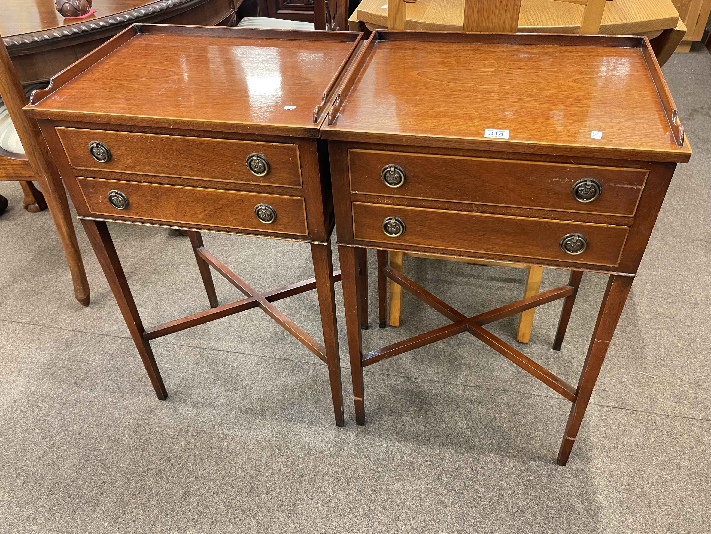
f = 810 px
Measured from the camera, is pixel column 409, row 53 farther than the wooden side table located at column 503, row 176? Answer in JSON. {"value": true}
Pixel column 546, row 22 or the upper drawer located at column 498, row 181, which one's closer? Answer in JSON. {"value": "upper drawer located at column 498, row 181"}
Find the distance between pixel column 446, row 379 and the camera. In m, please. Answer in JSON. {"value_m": 1.6}
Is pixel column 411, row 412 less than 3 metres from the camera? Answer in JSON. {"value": true}
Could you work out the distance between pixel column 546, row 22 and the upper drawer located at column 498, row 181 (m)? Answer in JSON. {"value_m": 0.7}
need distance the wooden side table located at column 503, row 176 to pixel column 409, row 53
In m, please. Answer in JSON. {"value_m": 0.3}
